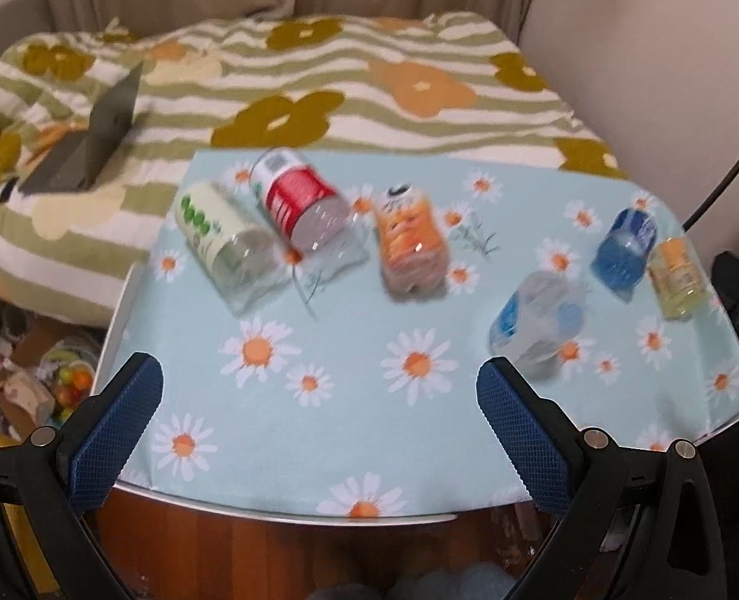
In the comparison between point (x=338, y=329) and point (x=559, y=234), the closer to the camera is point (x=338, y=329).
Relative to the camera, point (x=95, y=48) sits at a depth of 84.9 cm.
Comparing point (x=554, y=246) and point (x=281, y=536), the smaller distance from the camera belongs to point (x=554, y=246).
Point (x=108, y=45) has a depth from the camera of 91.2 cm.
The Euclidean distance from point (x=108, y=45) to point (x=281, y=536) measures 174.7 cm.
The camera sees point (x=233, y=59) at a depth of 89.1 cm.
